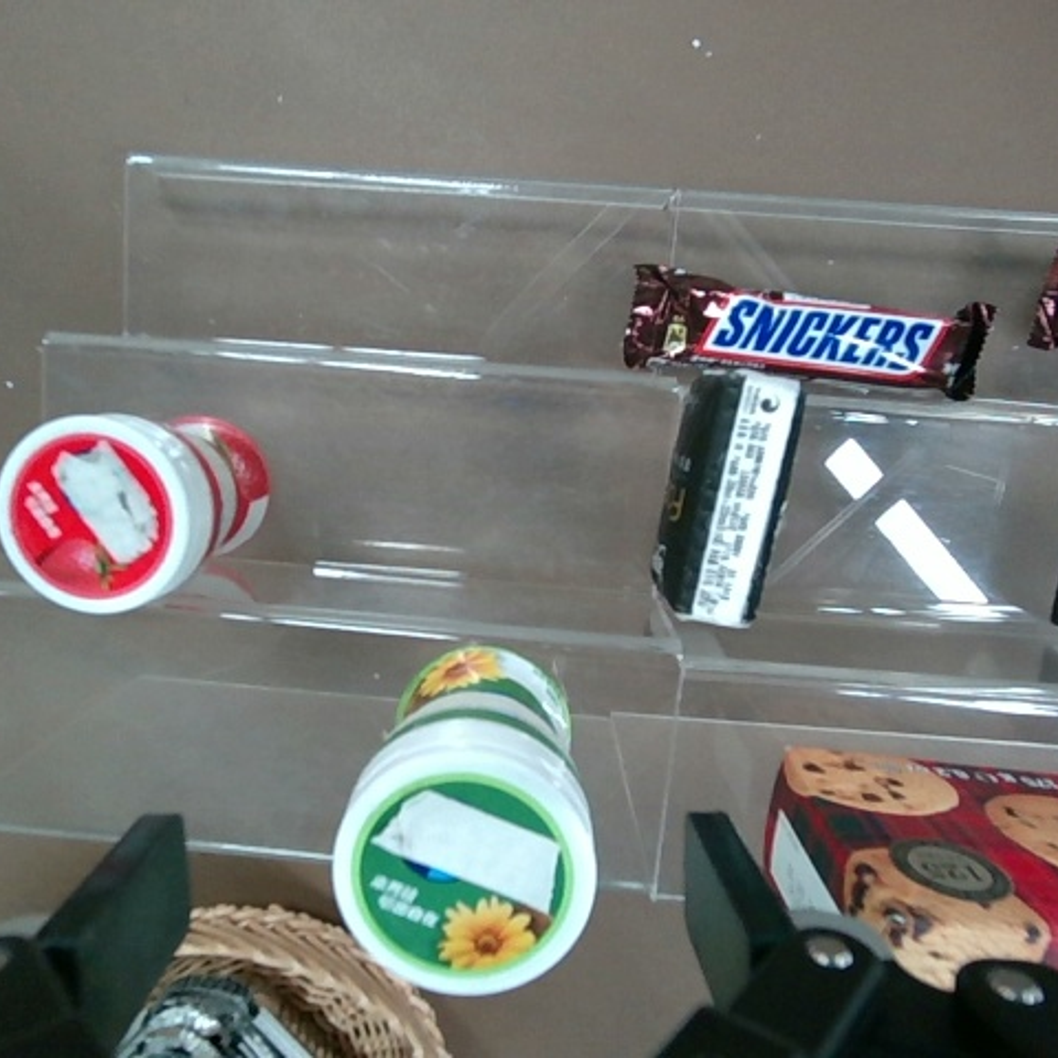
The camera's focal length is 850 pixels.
Looking through the camera, the small white green-lidded gum canister at pixel [466, 838] is about 173 mm away.
Side to side, the width of the small white green-lidded gum canister at pixel [466, 838] is about 53 mm.
